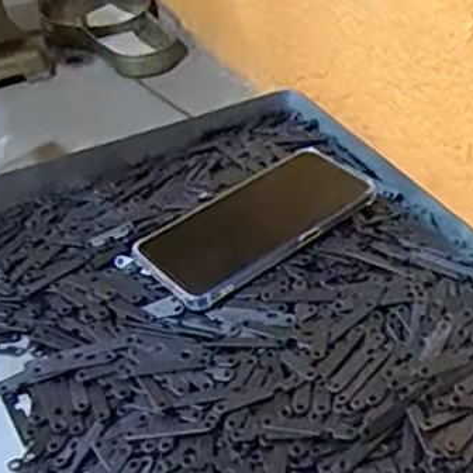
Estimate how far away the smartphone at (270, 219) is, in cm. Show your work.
Edge pixels: (163, 285), (361, 172)
Physical size parallel to the image plane ≈ 16.1 cm
Apparent size = sqrt((361 - 163)^2 + (285 - 172)^2) = 228 px
Focal length ≈ 840 px
Distance from the camera = focal length * physical size / apparent size = 840 * 16.1 / 228 = 59.3 cm
